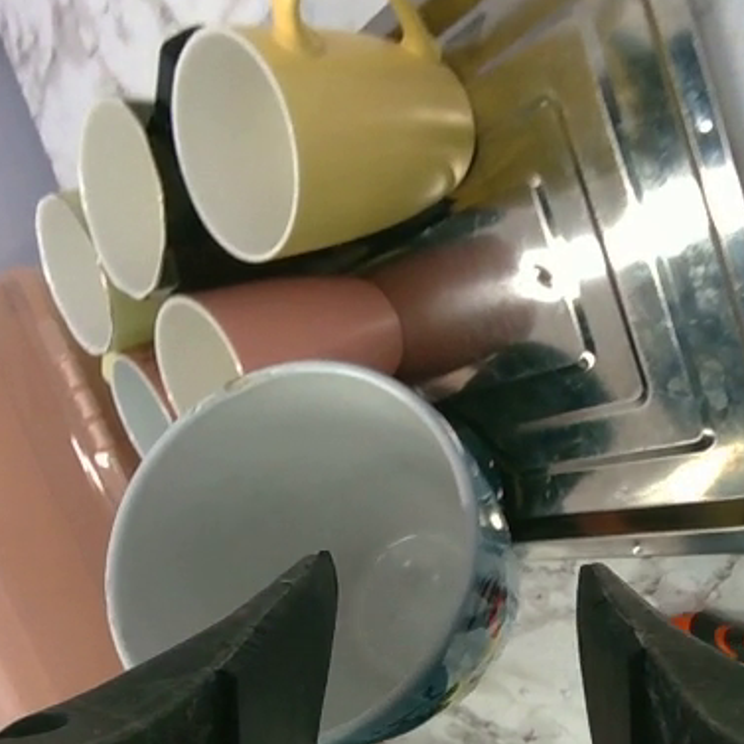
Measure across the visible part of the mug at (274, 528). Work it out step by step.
True size ≈ 8.4 cm
Edge pixels: (140, 469), (501, 629)
Size in the image = √((501 − 140)² + (629 − 469)²) = 395 px
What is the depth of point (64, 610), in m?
0.45
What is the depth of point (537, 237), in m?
0.33
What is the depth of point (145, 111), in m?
0.31
